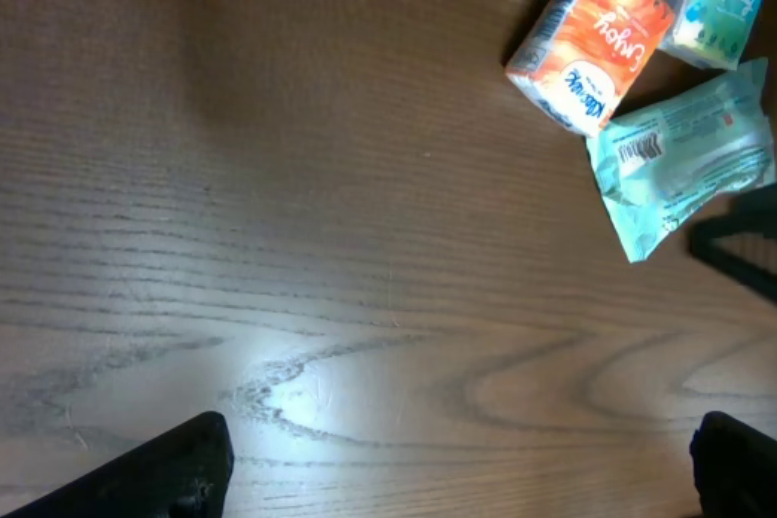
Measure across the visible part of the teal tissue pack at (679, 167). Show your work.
Actual size ≈ 10.2 cm
Edge pixels: (604, 198), (770, 130)
Size in pixels = √((770 − 604)² + (198 − 130)²) = 179 px
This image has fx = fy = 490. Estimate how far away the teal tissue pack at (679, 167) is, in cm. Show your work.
Depth = focal length × actual size ÷ size in pixels = 490 × 10.2 ÷ 179 = 27.9 cm
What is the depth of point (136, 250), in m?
0.202
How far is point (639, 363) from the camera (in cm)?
35.0
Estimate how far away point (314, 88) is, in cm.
20.9
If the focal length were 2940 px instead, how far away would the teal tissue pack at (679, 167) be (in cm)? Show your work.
Depth = focal length × actual size ÷ size in pixels = 2940 × 10.2 ÷ 179 = 167.5 cm
